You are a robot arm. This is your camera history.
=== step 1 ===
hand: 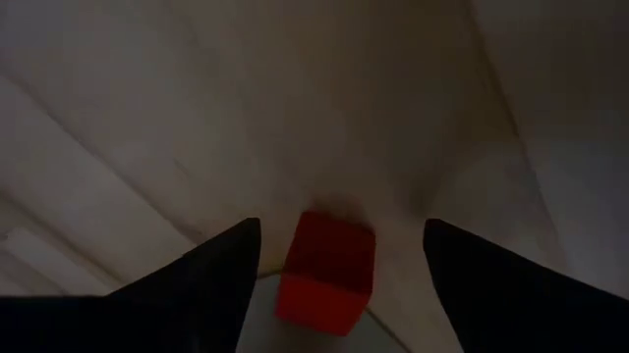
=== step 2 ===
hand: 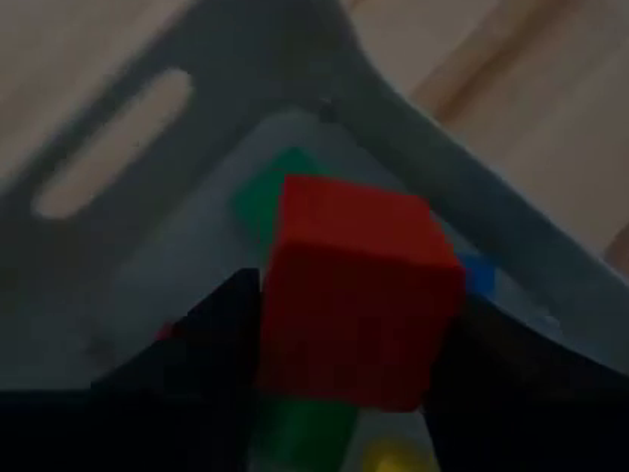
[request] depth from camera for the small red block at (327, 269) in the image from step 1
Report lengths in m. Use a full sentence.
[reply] The camera depth at the small red block at (327, 269) in the image from step 1 is 0.105 metres.
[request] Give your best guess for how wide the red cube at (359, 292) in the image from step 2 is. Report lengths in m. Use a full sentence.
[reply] The red cube at (359, 292) in the image from step 2 is approximately 0.031 metres in width.
